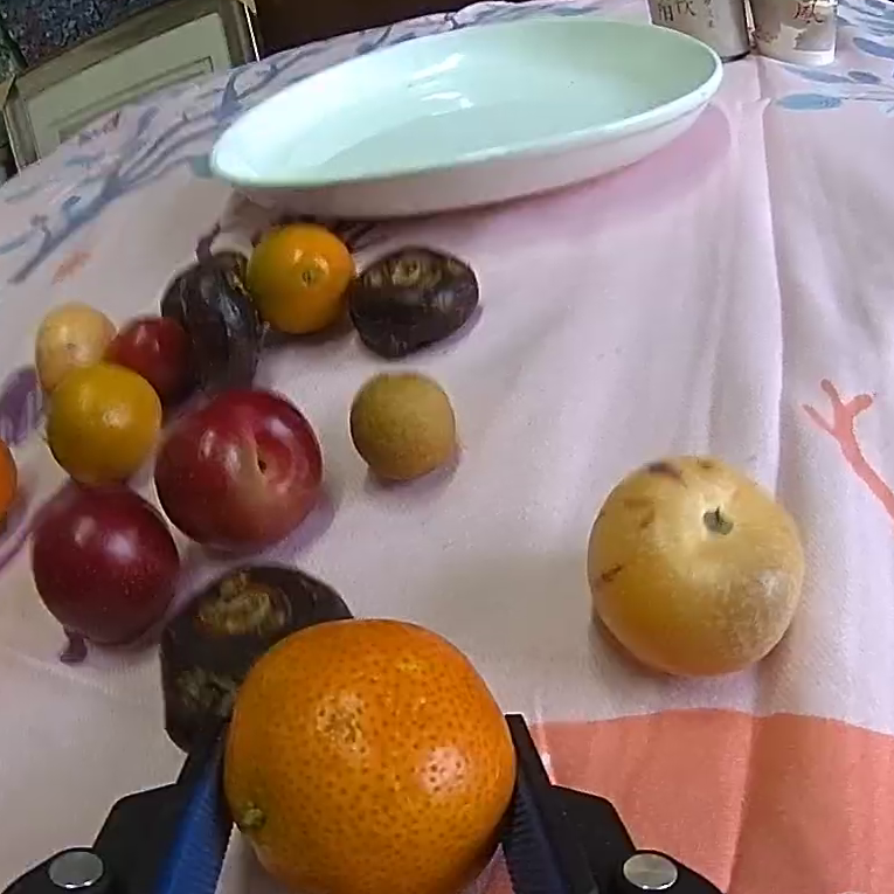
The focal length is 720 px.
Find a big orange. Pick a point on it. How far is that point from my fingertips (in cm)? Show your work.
Where the fingertips would meet: at (373, 751), depth ≈ 12.9 cm
Big orange: at (365, 739), depth ≈ 9.4 cm
Ahead = object depth - fingertip depth = 9.4 - 12.9 = -3.5 cm
Right of the fingertips ≈ -0.1 cm
Down from the fingertips ≈ -1.2 cm
Distance = sqrt(ahead^2 + right^2 + down^2) = sqrt((-3.5)^2 + (-0.1)^2 + (-1.2)^2) = 3.7 cm
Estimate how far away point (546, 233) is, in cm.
24.2
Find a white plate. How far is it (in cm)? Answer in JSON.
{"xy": [527, 106], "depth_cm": 32.1}
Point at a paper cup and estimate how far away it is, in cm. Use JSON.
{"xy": [794, 27], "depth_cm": 28.8}
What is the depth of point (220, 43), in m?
1.05
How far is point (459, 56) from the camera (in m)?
0.37
